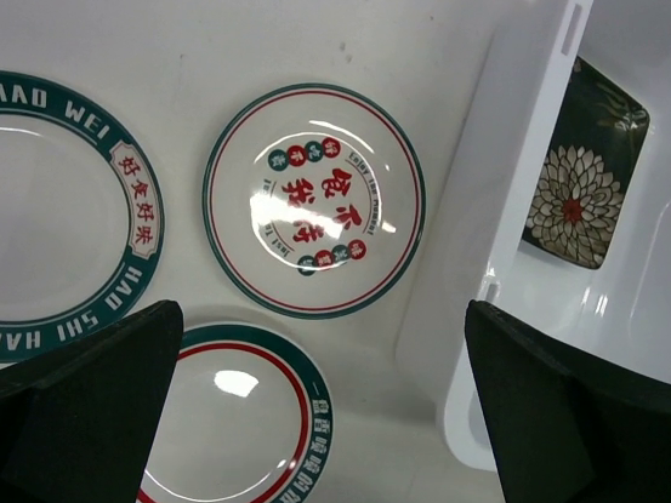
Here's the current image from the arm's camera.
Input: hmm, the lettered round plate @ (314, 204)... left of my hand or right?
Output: It's left for the lettered round plate @ (314, 204).
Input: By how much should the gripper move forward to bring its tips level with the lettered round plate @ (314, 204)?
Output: About 218 mm, forward only.
